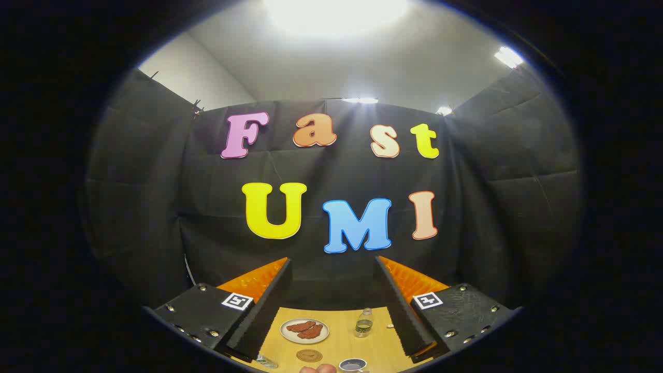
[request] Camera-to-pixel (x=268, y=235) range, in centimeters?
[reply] 71.5 centimetres
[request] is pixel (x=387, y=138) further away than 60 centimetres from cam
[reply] yep
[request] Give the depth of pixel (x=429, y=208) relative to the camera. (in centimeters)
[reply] 82.3 centimetres
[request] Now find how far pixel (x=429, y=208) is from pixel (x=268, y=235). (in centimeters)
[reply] 83.5 centimetres
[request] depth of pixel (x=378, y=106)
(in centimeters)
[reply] 90.6 centimetres
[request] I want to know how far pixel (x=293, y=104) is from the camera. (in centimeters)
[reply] 85.7 centimetres
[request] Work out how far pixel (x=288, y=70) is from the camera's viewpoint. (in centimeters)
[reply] 157.1 centimetres
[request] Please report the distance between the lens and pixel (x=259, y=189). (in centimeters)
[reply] 74.2 centimetres
